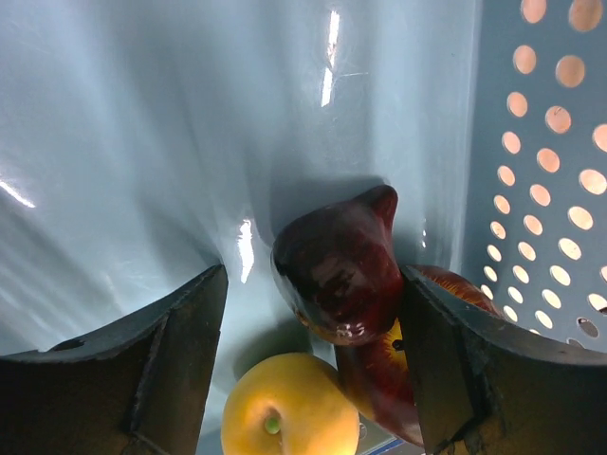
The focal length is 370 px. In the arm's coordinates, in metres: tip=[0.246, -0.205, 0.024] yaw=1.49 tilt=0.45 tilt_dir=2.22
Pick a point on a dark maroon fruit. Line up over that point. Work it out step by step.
Dark maroon fruit: at (337, 270)
Spot straight below the gripper: (310, 275)
Gap right in the image ≈ 0.000 m
Gap up in the image ≈ 0.023 m
Image right, in the arm's axes = (cos(yaw), sin(yaw)) = (cos(1.49), sin(1.49)) = (0.081, 0.997)
Image up, in the arm's axes = (-sin(yaw), cos(yaw)) = (-0.997, 0.081)
Move = gap right * image right + gap up * image up = 0.000 * (0.081, 0.997) + 0.023 * (-0.997, 0.081) = (-0.023, 0.002) m
New position = tip + move = (0.246, -0.205) + (-0.023, 0.002) = (0.223, -0.203) m
Length of the move = sqrt((-0.023)^2 + 0.002^2) = 0.023 m
Lined up already (within 0.02 m)? 0.023 >= 0.02, so no
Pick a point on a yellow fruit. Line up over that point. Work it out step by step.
Yellow fruit: at (285, 408)
Spot straight below the gripper: (310, 275)
Gap right in the image ≈ -0.019 m
Gap up in the image ≈ -0.048 m
Image right, in the arm's axes = (cos(yaw), sin(yaw)) = (cos(1.49), sin(1.49)) = (0.081, 0.997)
Image up, in the arm's axes = (-sin(yaw), cos(yaw)) = (-0.997, 0.081)
Move = gap right * image right + gap up * image up = -0.019 * (0.081, 0.997) + (-0.048) * (-0.997, 0.081) = (0.046, -0.023) m
New position = tip + move = (0.246, -0.205) + (0.046, -0.023) = (0.292, -0.228) m
Length of the move = sqrt(0.046^2 + (-0.023)^2) = 0.051 m
Lined up already (within 0.02 m)? 0.051 >= 0.02, so no
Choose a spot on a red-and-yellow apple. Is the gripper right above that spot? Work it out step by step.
Red-and-yellow apple: at (377, 383)
Spot straight below the gripper: (310, 275)
Gap right in the image ≈ 0.015 m
Gap up in the image ≈ -0.031 m
Image right, in the arm's axes = (cos(yaw), sin(yaw)) = (cos(1.49), sin(1.49)) = (0.081, 0.997)
Image up, in the arm's axes = (-sin(yaw), cos(yaw)) = (-0.997, 0.081)
Move = gap right * image right + gap up * image up = 0.015 * (0.081, 0.997) + (-0.031) * (-0.997, 0.081) = (0.032, 0.012) m
New position = tip + move = (0.246, -0.205) + (0.032, 0.012) = (0.278, -0.193) m
Length of the move = sqrt(0.032^2 + 0.012^2) = 0.034 m
Lined up (within 0.02 m)? 0.034 >= 0.02, so no
